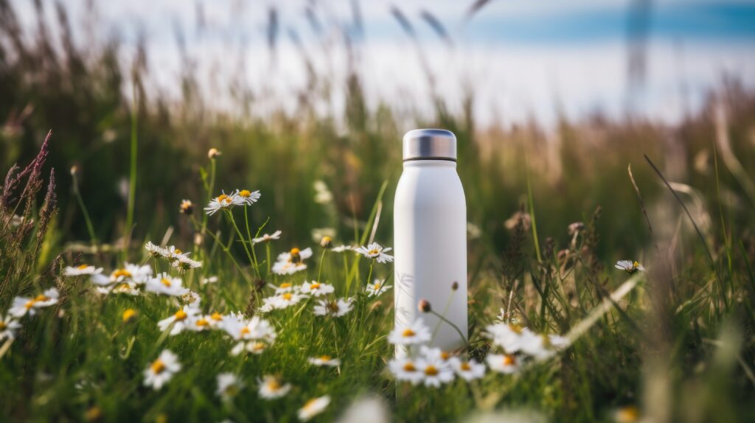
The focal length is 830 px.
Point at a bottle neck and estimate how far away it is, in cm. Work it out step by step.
Location: (430, 163)
Endpoints: (404, 163), (455, 163)
Size in pixels = 455 - 404 = 51 px
Real size ≈ 5.1 cm
Distance from the camera = focal length * real size / size in pixels = 830 * 5.1 / 51 = 83.0 cm
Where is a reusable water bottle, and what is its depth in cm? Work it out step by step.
Location: (432, 237)
Endpoints: (428, 129), (436, 346)
Size in pixels = sqrt((436 - 428)^2 + (346 - 129)^2) = 217 px
Real size ≈ 21.4 cm
Distance from the camera = focal length * real size / size in pixels = 830 * 21.4 / 217 = 81.9 cm
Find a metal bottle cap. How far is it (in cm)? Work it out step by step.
Location: (430, 144)
Endpoints: (404, 144), (455, 144)
Size in pixels = 455 - 404 = 51 px
Real size ≈ 5.1 cm
Distance from the camera = focal length * real size / size in pixels = 830 * 5.1 / 51 = 83.0 cm
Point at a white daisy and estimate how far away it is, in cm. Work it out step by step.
Location: (33, 303)
Endpoints: (7, 312), (59, 293)
Size in pixels = sqrt((59 - 7)^2 + (312 - 293)^2) = 55 px
Real size ≈ 4.9 cm
Distance from the camera = focal length * real size / size in pixels = 830 * 4.9 / 55 = 73.9 cm
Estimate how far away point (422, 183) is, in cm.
80.8
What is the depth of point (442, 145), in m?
0.817
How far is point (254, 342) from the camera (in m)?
0.747
